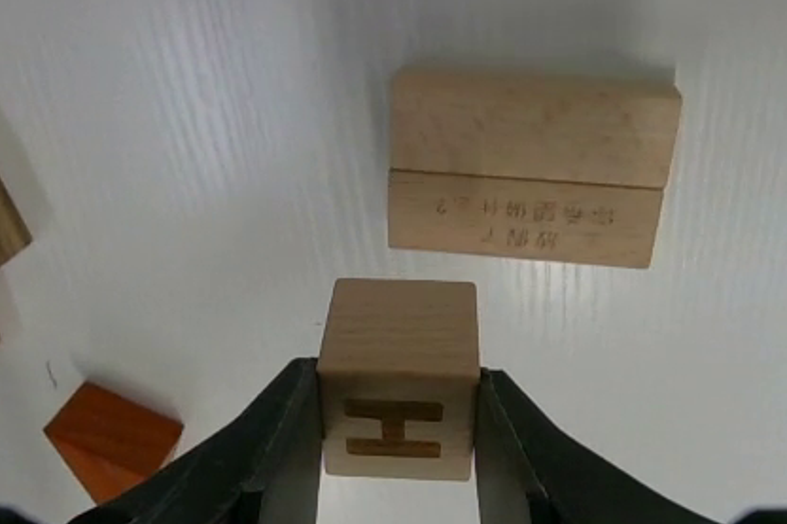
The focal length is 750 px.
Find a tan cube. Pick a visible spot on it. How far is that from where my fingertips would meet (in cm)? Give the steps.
Where the fingertips would meet: at (393, 390), depth ≈ 14.9 cm
Tan cube: at (400, 367), depth ≈ 13.6 cm
Ahead = object depth - fingertip depth = 13.6 - 14.9 = -1.3 cm
Right of the fingertips ≈ 0.1 cm
Down from the fingertips ≈ -0.6 cm
Total distance = sqrt(ahead^2 + right^2 + down^2) = sqrt((-1.3)^2 + 0.1^2 + (-0.6)^2) = 1.4 cm
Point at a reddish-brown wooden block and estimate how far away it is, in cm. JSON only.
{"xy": [114, 441], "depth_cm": 26.5}
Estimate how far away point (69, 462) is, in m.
0.260
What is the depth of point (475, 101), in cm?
19.3
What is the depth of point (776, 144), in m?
0.199
